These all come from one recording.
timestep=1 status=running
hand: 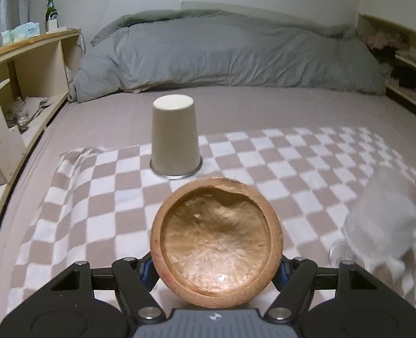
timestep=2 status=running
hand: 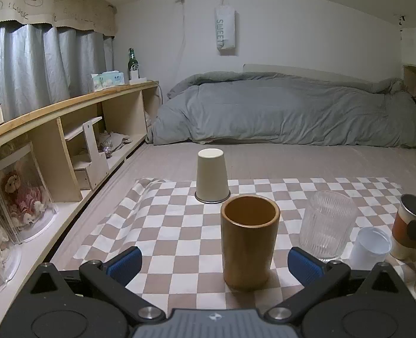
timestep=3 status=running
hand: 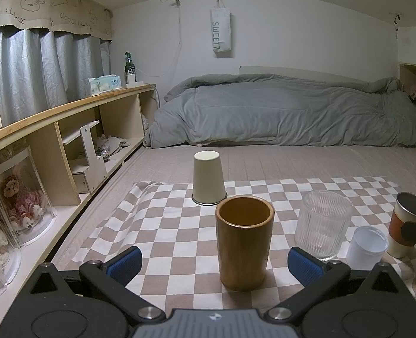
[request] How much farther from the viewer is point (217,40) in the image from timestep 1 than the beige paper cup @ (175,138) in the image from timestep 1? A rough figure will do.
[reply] 594 mm
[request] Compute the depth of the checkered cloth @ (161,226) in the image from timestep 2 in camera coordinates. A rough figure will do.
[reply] 415 mm
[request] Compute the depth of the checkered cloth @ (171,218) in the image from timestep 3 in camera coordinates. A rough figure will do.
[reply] 447 mm
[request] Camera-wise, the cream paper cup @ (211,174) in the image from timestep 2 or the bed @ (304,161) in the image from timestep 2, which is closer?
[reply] the cream paper cup
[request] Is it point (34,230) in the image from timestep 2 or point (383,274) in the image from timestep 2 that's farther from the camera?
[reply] point (34,230) in the image from timestep 2
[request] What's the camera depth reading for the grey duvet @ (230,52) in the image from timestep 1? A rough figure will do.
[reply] 888 mm
